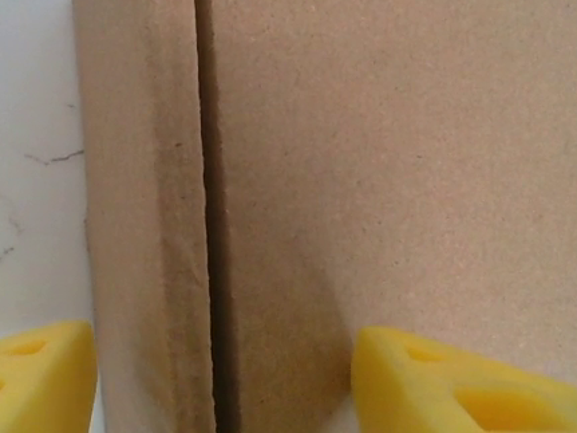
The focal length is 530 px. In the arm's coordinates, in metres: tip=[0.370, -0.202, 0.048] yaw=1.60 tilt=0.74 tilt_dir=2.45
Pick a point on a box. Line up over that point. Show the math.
Box: pixel (399, 98)
Where the gripper would land: (225, 350)
Gap right in the picture ≈ 0.028 m
Gap up in the picture ≈ 0.046 m
Picture right, in the arm's axes = (cos(yaw), sin(yaw)) = (cos(1.60), sin(1.60)) = (-0.029, 1.000)
Picture up, in the arm's axes = (-sin(yaw), cos(yaw)) = (-1.000, -0.029)
Move = gap right · picture right + gap up · picture up = 0.028 · (-0.029, 1.000) + 0.046 · (-1.000, -0.029) = (-0.047, 0.027) m
Goal = tip + move = (0.370, -0.202) + (-0.047, 0.027) = (0.323, -0.175) m
Distance to move = √((-0.047)² + 0.027²) = 0.054 m
Lined up to begin with (within 0.02 m)? 0.054 ≥ 0.02, so no
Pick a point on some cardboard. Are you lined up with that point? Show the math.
Cardboard: pixel (134, 11)
Where the gripper would land: (225, 350)
Gap right in the picture ≈ -0.021 m
Gap up in the picture ≈ 0.056 m
Picture right, in the arm's axes = (cos(yaw), sin(yaw)) = (cos(1.60), sin(1.60)) = (-0.029, 1.000)
Picture up, in the arm's axes = (-sin(yaw), cos(yaw)) = (-1.000, -0.029)
Move = gap right · picture right + gap up · picture up = -0.021 · (-0.029, 1.000) + 0.056 · (-1.000, -0.029) = (-0.055, -0.023) m
Goal = tip + move = (0.370, -0.202) + (-0.055, -0.023) = (0.315, -0.225) m
Distance to move = √((-0.055)² + (-0.023)²) = 0.060 m
Lined up (within 0.02 m)? 0.060 ≥ 0.02, so no
